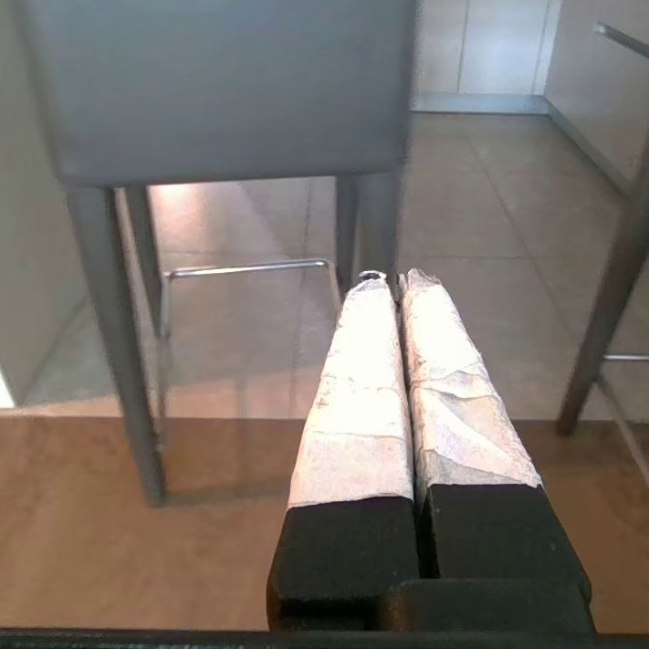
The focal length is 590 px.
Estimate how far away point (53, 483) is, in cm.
93.1
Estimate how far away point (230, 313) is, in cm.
130.6
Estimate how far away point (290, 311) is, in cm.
131.9
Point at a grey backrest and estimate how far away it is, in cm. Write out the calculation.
Position in the image: (208, 86)
Opposite edges: (38, 88), (411, 88)
Size in pixels = 411 - 38 = 373 px
Real size ~ 35.3 cm
Depth = focal length * real size / size in pixels = 590 * 35.3 / 373 = 55.8 cm
